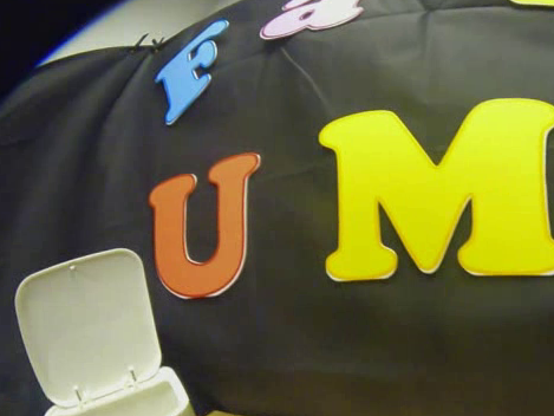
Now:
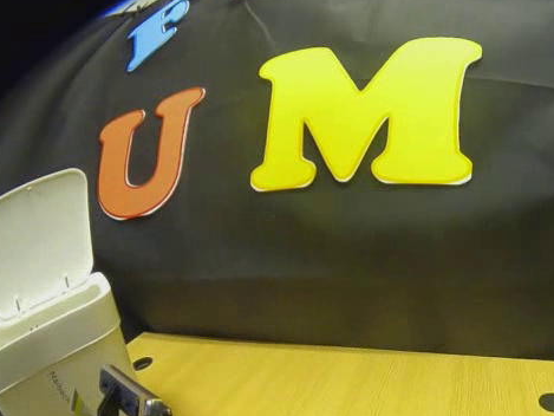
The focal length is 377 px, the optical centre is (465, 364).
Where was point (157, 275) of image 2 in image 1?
[230, 360]
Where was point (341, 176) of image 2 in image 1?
[426, 267]
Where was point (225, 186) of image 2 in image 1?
[295, 265]
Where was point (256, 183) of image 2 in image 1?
[333, 272]
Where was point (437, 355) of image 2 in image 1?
out of view
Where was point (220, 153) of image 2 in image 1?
[286, 227]
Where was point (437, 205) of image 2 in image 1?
[530, 295]
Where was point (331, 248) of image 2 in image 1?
[419, 341]
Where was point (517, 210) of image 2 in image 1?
out of view
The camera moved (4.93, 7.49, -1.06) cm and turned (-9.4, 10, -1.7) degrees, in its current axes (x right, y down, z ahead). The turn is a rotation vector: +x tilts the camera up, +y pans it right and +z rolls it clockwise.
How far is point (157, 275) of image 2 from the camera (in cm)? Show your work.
In image 1: (230, 360)
Lens distortion: too large to triangulate
Depth ≈ 54.3 cm
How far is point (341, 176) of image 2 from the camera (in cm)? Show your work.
In image 1: (426, 267)
Lens distortion: too large to triangulate
Depth ≈ 47.9 cm
